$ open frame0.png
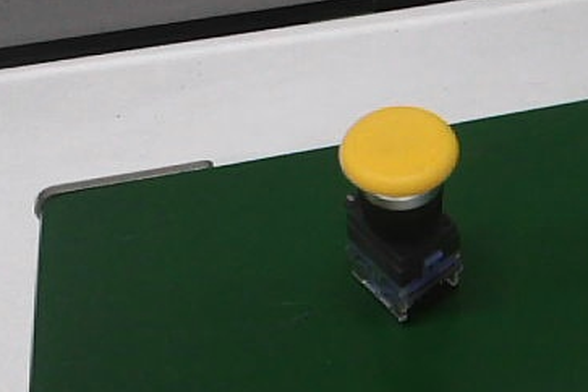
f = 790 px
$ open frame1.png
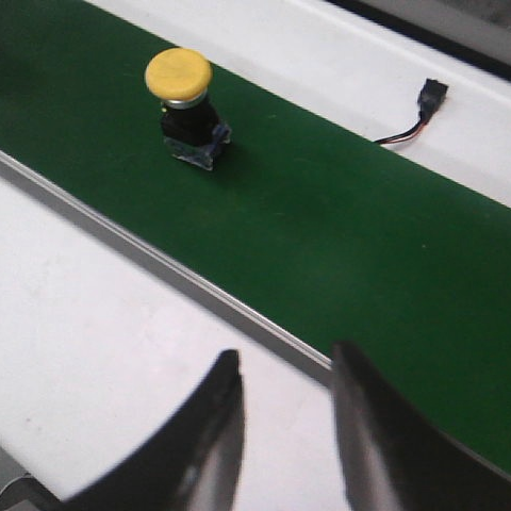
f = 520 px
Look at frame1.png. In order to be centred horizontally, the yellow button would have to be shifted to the right.
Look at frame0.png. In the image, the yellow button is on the right.
